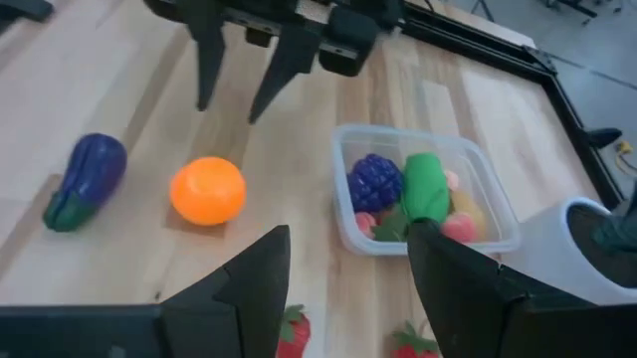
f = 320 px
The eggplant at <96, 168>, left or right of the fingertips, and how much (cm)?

16.6 left

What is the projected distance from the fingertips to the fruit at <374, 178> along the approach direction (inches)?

6.6

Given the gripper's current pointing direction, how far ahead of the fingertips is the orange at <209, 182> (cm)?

11.6

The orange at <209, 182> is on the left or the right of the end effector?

left

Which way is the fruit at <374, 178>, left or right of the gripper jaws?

right

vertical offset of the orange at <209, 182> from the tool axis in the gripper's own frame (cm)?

2.5 down

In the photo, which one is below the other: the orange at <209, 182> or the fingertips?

the fingertips

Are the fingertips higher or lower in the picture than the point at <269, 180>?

lower

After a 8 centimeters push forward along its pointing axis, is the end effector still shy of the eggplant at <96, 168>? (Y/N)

Y

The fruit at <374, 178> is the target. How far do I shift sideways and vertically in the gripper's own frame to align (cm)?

3.6 right / 4.1 down

